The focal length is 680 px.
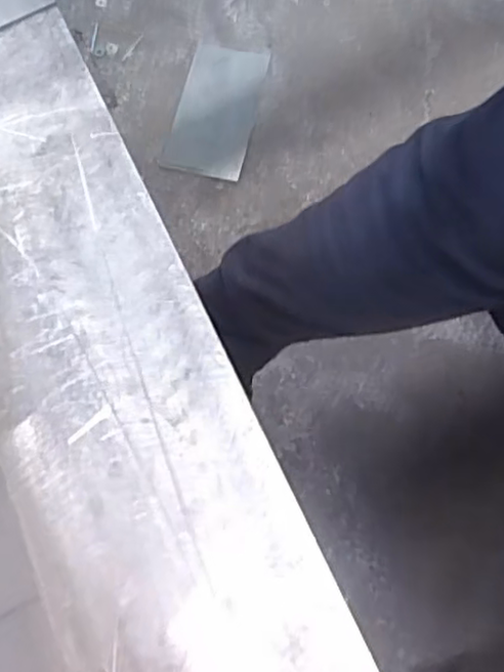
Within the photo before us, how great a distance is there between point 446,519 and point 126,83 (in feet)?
2.031

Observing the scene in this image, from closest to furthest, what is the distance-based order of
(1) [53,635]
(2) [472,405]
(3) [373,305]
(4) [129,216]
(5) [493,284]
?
(1) [53,635] < (4) [129,216] < (5) [493,284] < (3) [373,305] < (2) [472,405]

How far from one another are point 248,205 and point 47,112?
23.71 inches

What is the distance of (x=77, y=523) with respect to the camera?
0.191 m

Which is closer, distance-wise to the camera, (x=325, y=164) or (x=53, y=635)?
(x=53, y=635)

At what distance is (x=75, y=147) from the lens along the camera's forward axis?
210mm

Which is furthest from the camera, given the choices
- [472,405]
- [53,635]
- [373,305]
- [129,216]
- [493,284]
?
[472,405]

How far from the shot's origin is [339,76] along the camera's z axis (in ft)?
2.720

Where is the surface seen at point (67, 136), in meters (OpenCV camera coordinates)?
(-0.060, -0.064, 0.210)

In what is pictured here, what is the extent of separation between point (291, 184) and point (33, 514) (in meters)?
0.667

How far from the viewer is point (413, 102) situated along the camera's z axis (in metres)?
0.830

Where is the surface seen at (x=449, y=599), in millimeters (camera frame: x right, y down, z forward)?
(180, 230, 720)

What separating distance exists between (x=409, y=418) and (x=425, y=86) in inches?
15.92

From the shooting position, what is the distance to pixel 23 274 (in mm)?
202

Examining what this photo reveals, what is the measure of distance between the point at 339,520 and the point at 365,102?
473 millimetres

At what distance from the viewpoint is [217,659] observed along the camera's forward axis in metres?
0.187

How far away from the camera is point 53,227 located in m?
0.205

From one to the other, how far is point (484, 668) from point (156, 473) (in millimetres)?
612

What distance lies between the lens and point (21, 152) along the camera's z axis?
0.689 ft

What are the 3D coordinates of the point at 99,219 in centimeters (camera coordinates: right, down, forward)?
(-4.7, -3.6, 20.6)

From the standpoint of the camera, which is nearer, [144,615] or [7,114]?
[144,615]

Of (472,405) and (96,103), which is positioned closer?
(96,103)

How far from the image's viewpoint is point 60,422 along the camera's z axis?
0.196 meters
